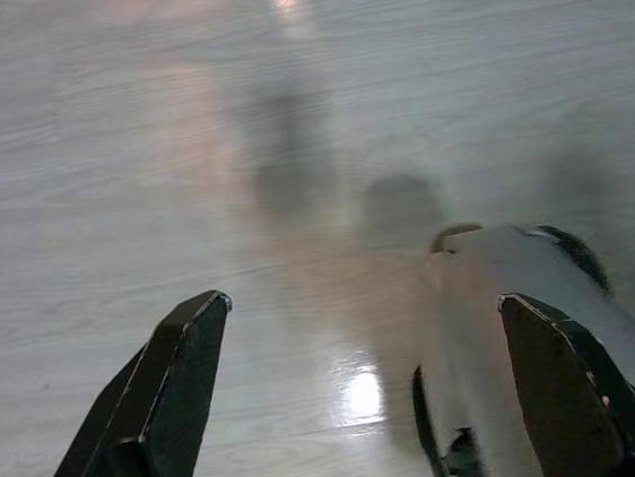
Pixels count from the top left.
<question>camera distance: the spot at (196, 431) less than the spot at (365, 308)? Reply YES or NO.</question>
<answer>YES</answer>
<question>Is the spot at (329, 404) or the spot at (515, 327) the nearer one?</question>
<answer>the spot at (515, 327)</answer>
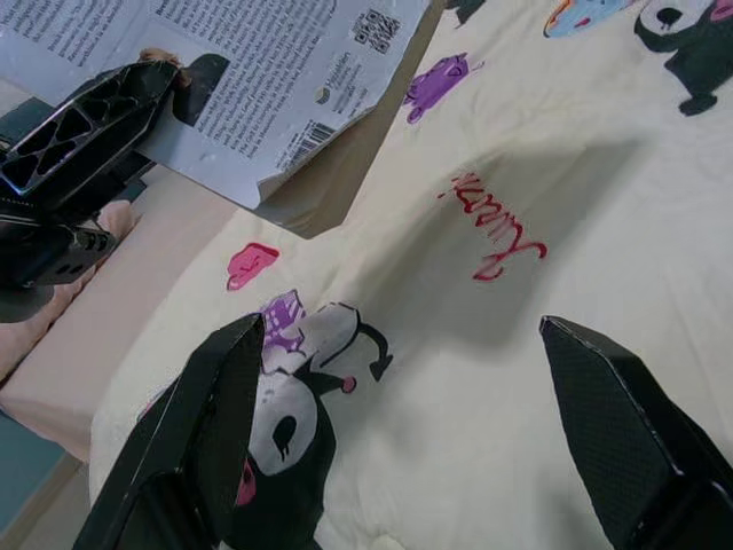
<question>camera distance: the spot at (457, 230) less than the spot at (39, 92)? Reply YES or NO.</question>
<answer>NO</answer>
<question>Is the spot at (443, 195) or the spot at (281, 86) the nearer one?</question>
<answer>the spot at (281, 86)</answer>
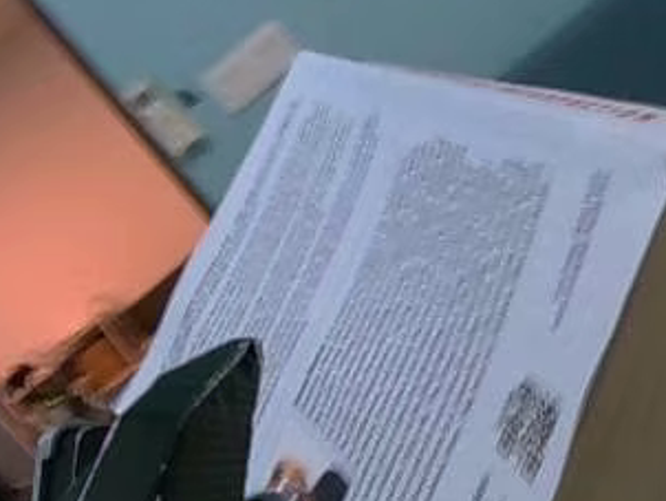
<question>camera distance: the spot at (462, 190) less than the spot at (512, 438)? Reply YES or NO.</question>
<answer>NO</answer>
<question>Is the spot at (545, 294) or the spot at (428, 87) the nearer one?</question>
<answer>the spot at (545, 294)</answer>
